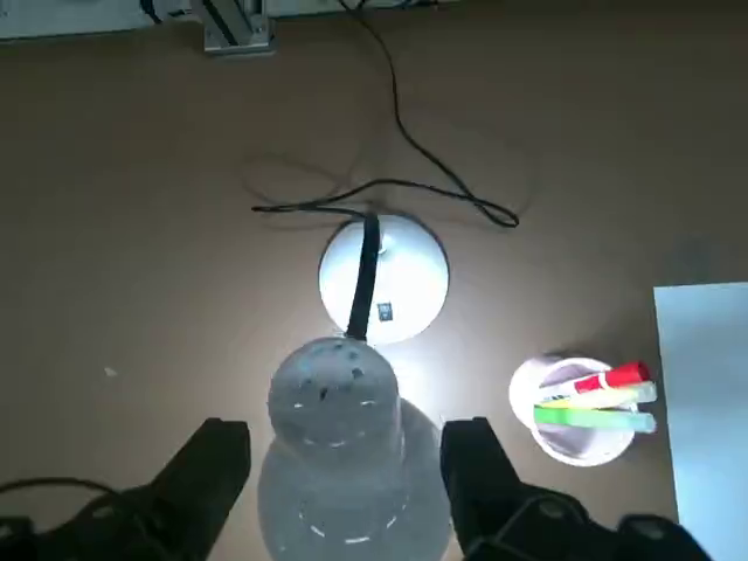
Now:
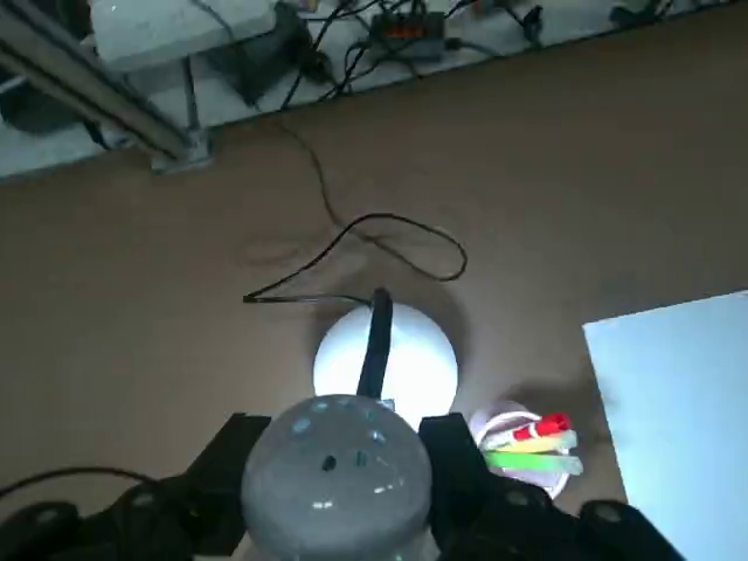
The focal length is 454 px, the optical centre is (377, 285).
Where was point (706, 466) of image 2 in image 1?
out of view
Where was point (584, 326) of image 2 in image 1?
[655, 290]
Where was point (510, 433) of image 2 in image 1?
[570, 384]
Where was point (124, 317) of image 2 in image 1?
[150, 206]
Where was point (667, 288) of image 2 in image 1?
out of view
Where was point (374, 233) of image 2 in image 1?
[441, 156]
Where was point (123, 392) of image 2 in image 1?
[136, 287]
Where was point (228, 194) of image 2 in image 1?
[285, 91]
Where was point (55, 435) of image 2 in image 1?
[54, 322]
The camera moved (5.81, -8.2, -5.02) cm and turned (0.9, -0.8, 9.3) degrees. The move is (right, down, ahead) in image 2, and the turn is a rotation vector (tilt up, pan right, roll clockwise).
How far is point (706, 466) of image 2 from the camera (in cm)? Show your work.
In image 1: out of view, so can't triangulate
Depth by eye ~ 48.9 cm
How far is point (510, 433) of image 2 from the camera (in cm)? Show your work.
In image 1: (570, 384)
Lens distortion: small
With the camera's turn undone = (570, 384) rotated by (-0.9, 0.8, -9.3) degrees = (592, 359)
Shift in x = 592 - 510 = 82 px
Pixels from centre = 592 - 377 = 215 px
Depth = (focal length * move right - pixels from centre * move ahead) / shift = (454 * 5.81 - 215 * (-5.02)) / 82 = (2637.74 - (-1079.3)) / 82 = 3717.04 / 82 = 45.3 cm
